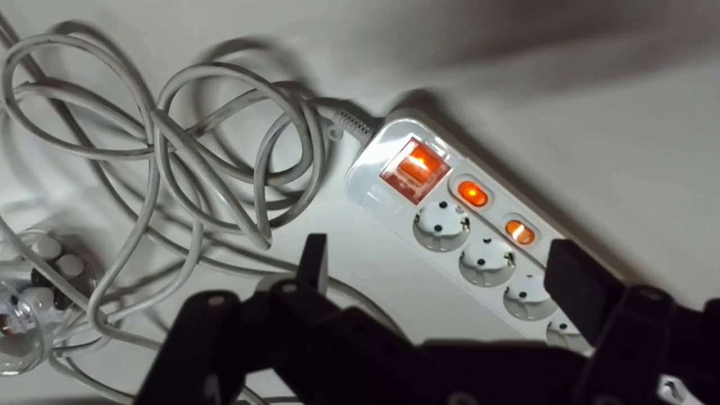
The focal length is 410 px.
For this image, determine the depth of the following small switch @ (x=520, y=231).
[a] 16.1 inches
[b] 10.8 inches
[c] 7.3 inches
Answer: b
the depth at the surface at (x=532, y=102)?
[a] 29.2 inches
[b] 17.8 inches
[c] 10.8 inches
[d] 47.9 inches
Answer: c
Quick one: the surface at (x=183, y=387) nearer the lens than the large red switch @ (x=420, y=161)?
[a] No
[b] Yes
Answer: b
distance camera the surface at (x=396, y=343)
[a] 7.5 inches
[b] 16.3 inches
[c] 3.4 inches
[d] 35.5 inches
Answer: c
